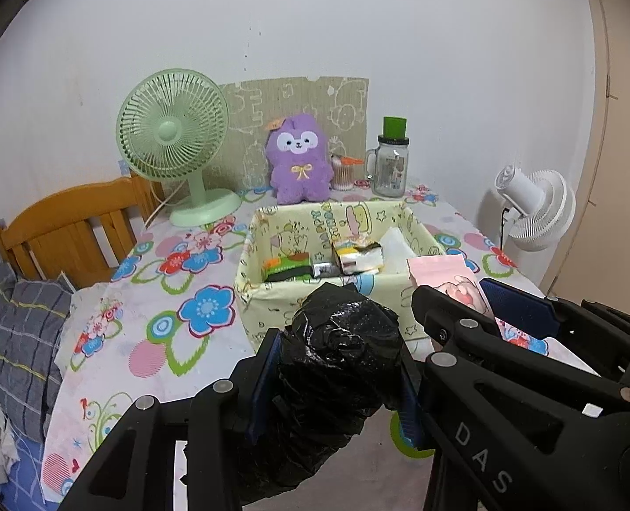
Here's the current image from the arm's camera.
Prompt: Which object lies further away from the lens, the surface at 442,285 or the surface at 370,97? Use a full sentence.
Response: In this photo, of the surface at 442,285 and the surface at 370,97, the more distant one is the surface at 370,97.

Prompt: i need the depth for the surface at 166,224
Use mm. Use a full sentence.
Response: Looking through the camera, the surface at 166,224 is about 552 mm away.

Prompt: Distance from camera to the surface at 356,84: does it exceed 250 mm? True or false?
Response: True.

